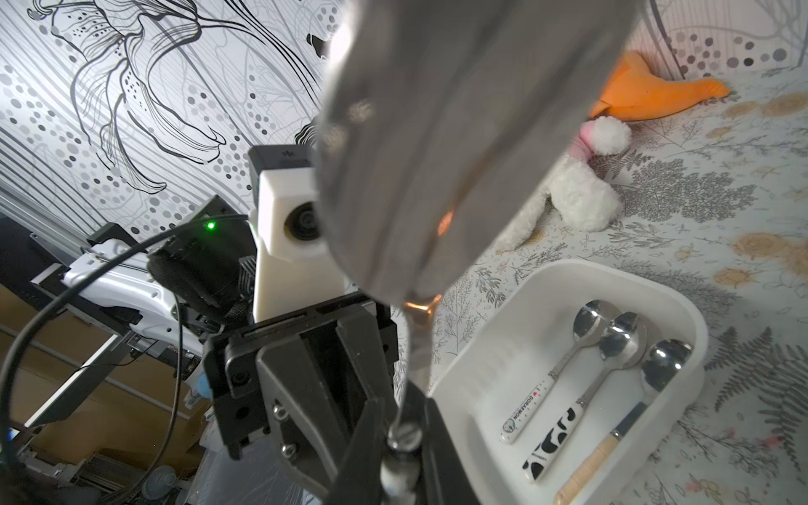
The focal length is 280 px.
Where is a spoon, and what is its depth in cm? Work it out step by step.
Location: (599, 311)
Edges: (502, 441), (607, 301)
Size in the image = √((607 − 502)² + (441 − 301)²) = 175 px
Actual size ≈ 17.8 cm
Distance = focal length × actual size ÷ size in the image = 280 × 17.8 ÷ 175 = 28.5 cm
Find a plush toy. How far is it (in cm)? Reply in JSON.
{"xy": [587, 204], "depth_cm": 37.5}
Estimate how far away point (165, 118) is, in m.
0.549
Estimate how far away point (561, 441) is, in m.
0.260
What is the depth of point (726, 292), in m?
0.256
